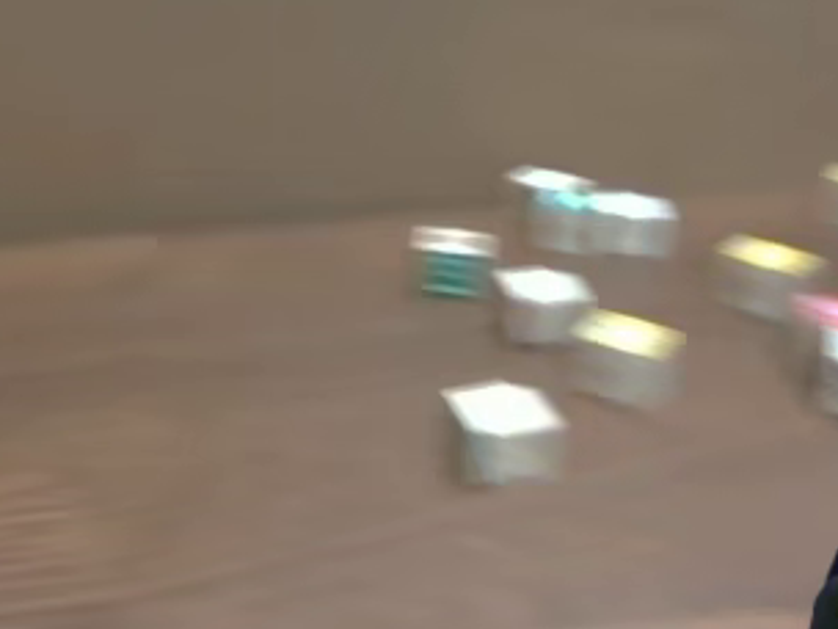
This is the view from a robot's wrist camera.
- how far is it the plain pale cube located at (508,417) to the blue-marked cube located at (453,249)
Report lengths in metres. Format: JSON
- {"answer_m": 0.160}
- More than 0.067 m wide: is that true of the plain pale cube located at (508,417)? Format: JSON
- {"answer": false}
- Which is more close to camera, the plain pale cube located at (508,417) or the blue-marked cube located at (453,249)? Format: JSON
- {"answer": "plain pale cube"}
